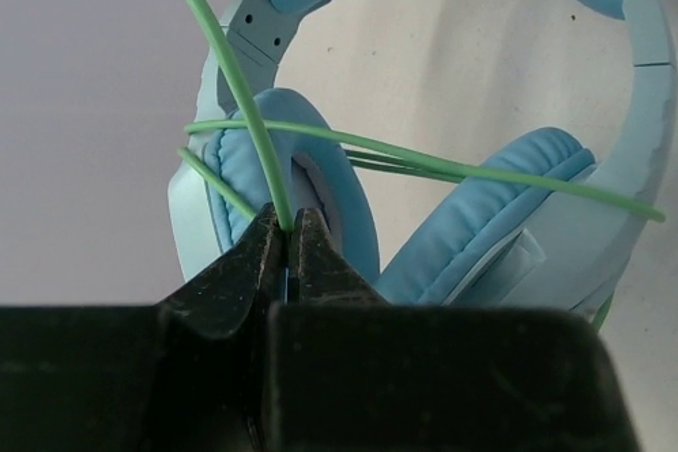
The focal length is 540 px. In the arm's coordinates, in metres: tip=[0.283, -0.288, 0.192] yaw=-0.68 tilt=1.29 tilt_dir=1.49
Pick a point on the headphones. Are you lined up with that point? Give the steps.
Headphones: at (516, 245)
Spot straight below the gripper: (437, 213)
Offset right in the image ≈ 0.023 m
Offset up in the image ≈ -0.008 m
Image right, in the arm's axes = (cos(yaw), sin(yaw)) = (cos(-0.68), sin(-0.68)) = (0.778, -0.629)
Image up, in the arm's axes = (-sin(yaw), cos(yaw)) = (0.629, 0.778)
Move = offset right × image right + offset up × image up = 0.023 × (0.778, -0.629) + (-0.008) × (0.629, 0.778) = (0.013, -0.021) m
New position = tip + move = (0.283, -0.288) + (0.013, -0.021) = (0.296, -0.309) m
Length of the move = √(0.013² + (-0.021)²) = 0.025 m
Lined up (within 0.02 m)? 0.025 ≥ 0.02, so no
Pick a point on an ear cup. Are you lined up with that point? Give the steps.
Ear cup: at (482, 211)
Spot straight below the gripper: (437, 213)
Offset right in the image ≈ 0.014 m
Offset up in the image ≈ 0.001 m
Image right, in the arm's axes = (cos(yaw), sin(yaw)) = (cos(-0.68), sin(-0.68)) = (0.778, -0.629)
Image up, in the arm's axes = (-sin(yaw), cos(yaw)) = (0.629, 0.778)
Move = offset right × image right + offset up × image up = 0.014 × (0.778, -0.629) + 0.001 × (0.629, 0.778) = (0.012, -0.008) m
New position = tip + move = (0.283, -0.288) + (0.012, -0.008) = (0.295, -0.296) m
Length of the move = √(0.012² + (-0.008)²) = 0.014 m
Lined up (within 0.02 m)? 0.014 < 0.02, so yes
